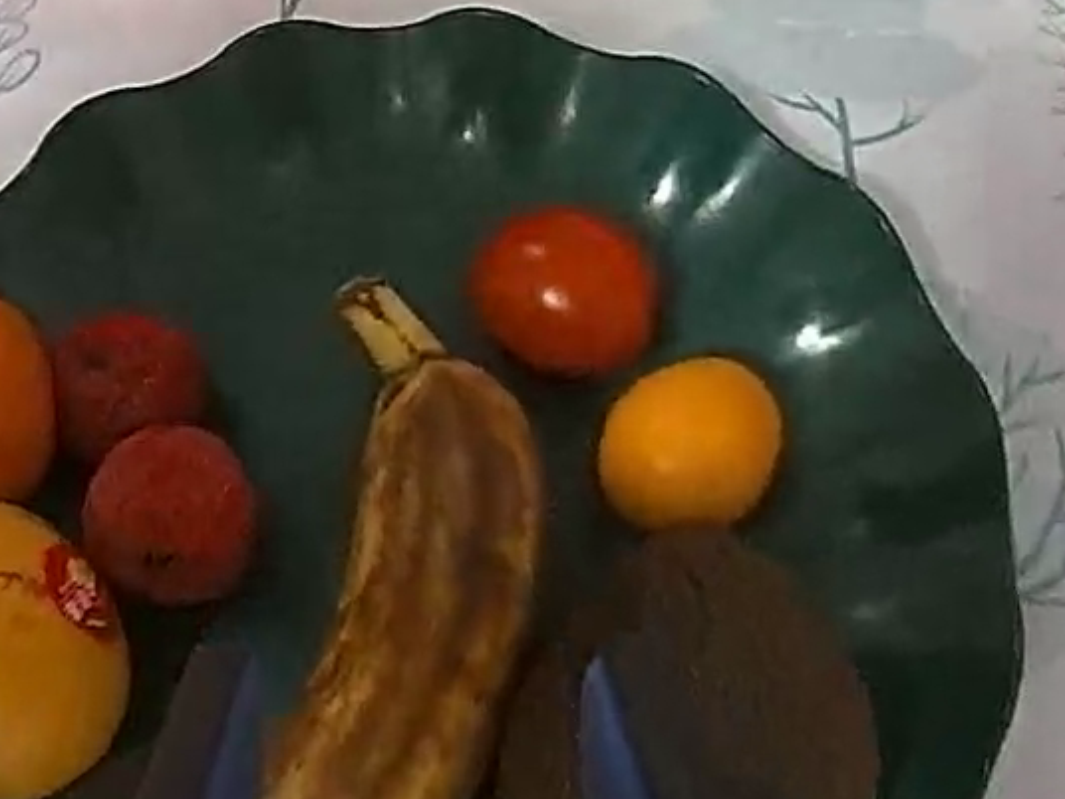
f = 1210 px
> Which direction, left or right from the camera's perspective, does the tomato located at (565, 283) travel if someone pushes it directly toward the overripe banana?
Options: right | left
left
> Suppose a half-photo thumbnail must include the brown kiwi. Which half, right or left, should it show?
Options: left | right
right
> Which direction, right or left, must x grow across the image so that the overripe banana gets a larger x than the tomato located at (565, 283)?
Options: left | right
left
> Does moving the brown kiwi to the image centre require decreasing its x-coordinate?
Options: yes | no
yes
